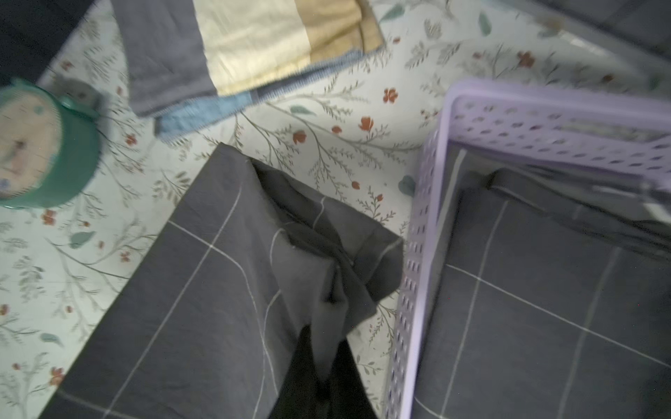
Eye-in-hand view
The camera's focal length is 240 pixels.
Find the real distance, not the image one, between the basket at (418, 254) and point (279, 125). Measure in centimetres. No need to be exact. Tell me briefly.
The distance separating the basket at (418, 254) and point (279, 125) is roughly 19 cm.
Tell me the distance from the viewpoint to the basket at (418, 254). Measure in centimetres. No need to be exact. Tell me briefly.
From the lens, the basket at (418, 254) is about 18 cm away.
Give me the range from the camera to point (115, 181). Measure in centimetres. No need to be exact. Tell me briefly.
Point (115, 181) is at a depth of 27 cm.
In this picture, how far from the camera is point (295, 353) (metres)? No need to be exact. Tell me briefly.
Measured from the camera, point (295, 353) is 0.08 m away.
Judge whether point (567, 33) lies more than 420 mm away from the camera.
no
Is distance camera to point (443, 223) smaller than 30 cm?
yes
